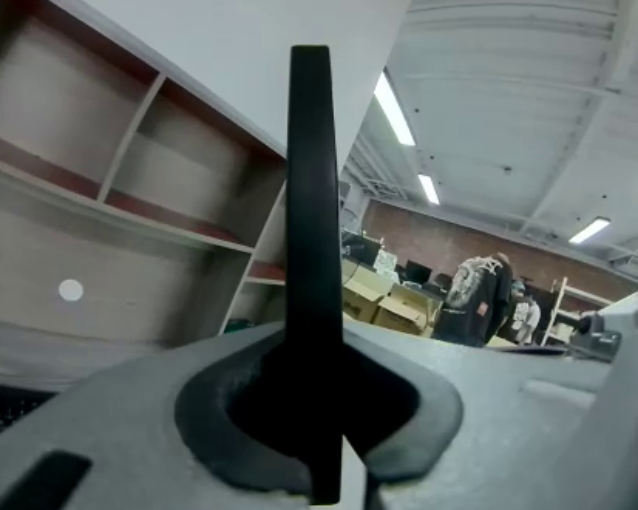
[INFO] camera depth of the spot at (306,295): 8 cm
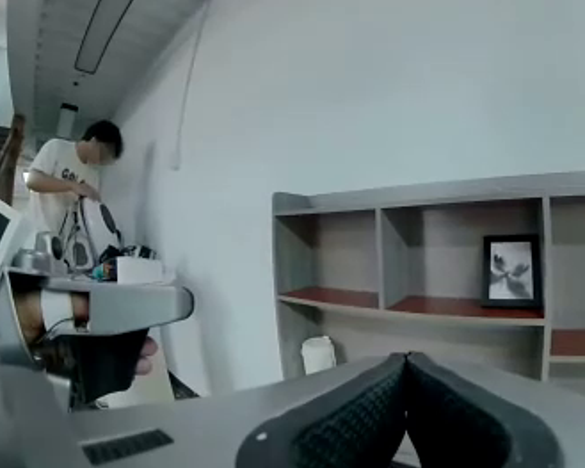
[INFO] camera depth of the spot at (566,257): 33 cm
